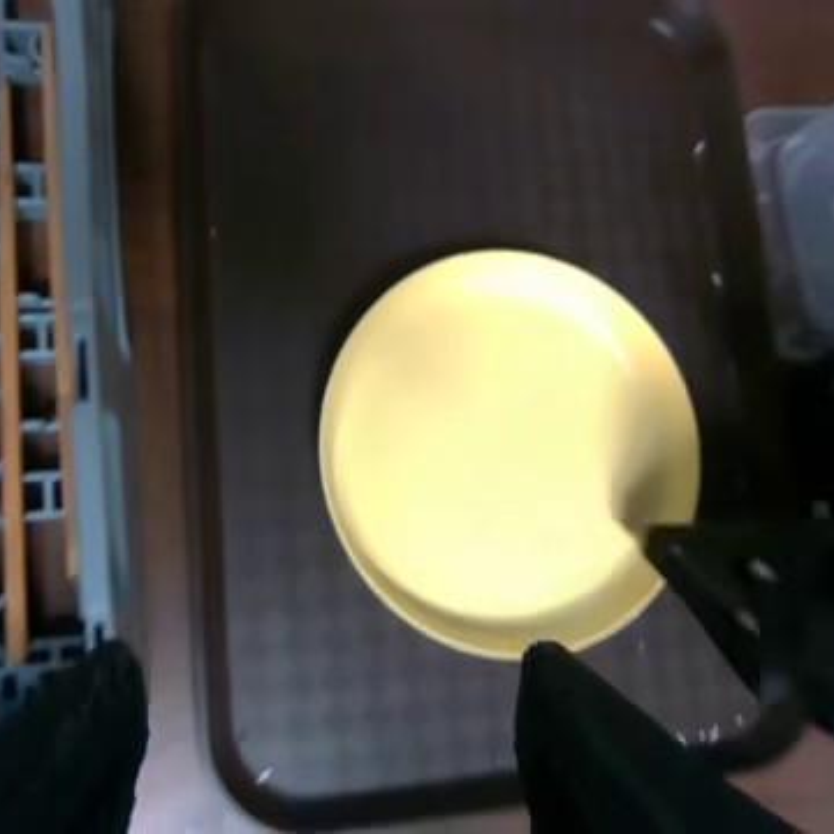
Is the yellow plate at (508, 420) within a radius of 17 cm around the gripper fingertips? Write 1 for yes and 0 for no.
0

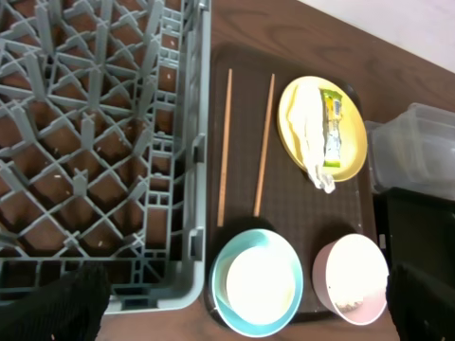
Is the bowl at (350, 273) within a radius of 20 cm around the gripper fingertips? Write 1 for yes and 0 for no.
0

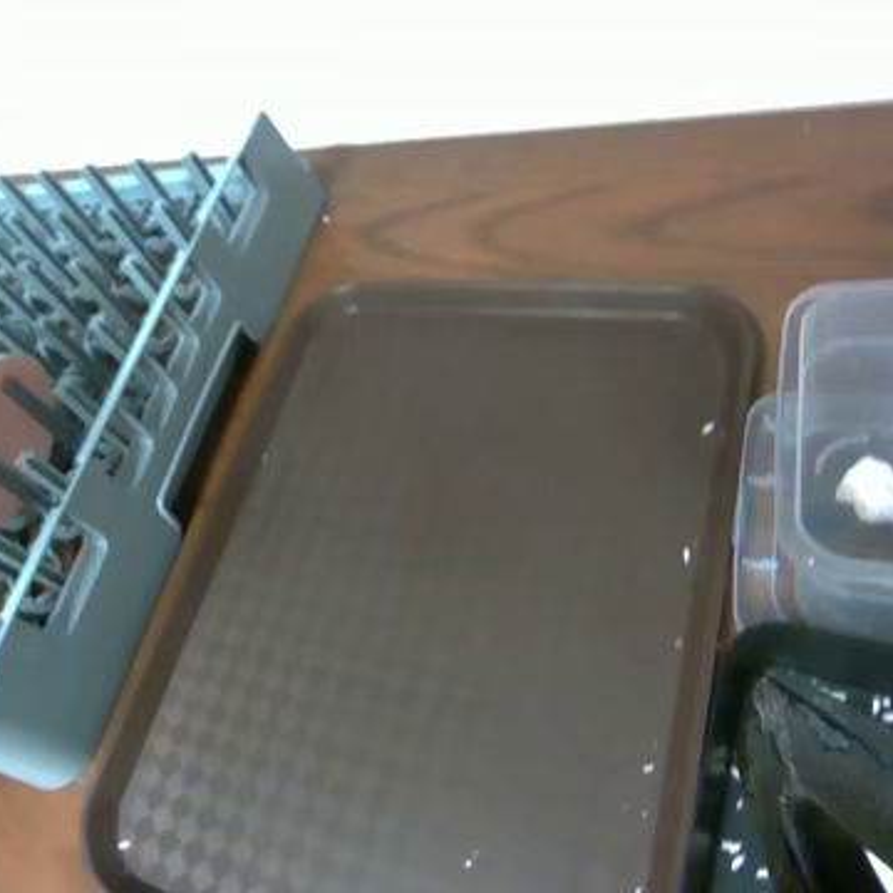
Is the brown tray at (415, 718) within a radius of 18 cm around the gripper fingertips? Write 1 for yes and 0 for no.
0

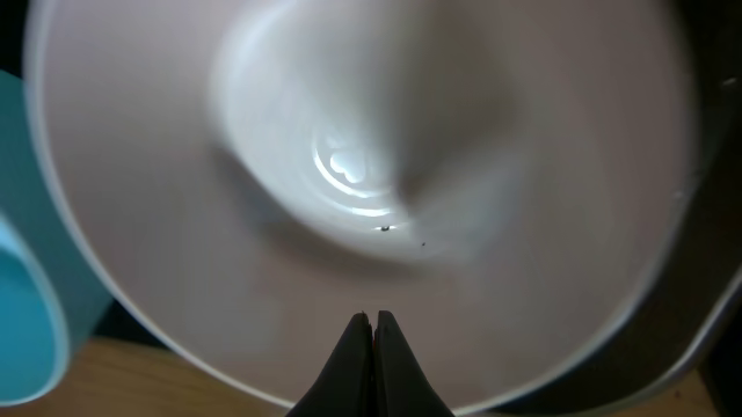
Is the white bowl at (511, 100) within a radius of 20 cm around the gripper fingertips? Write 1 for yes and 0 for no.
1

